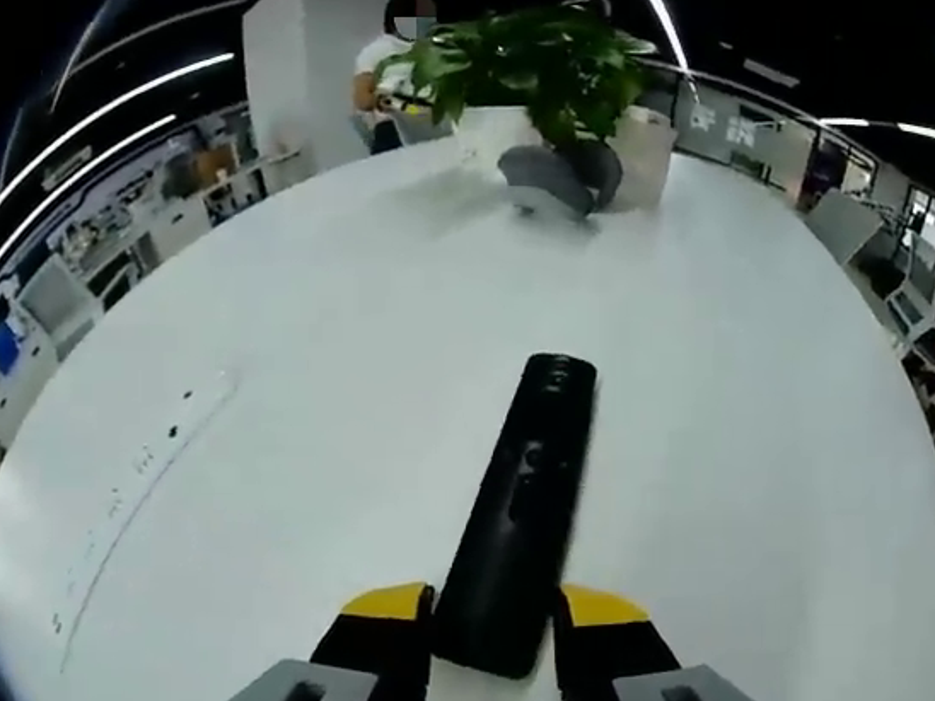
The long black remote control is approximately 3.9 cm in width.
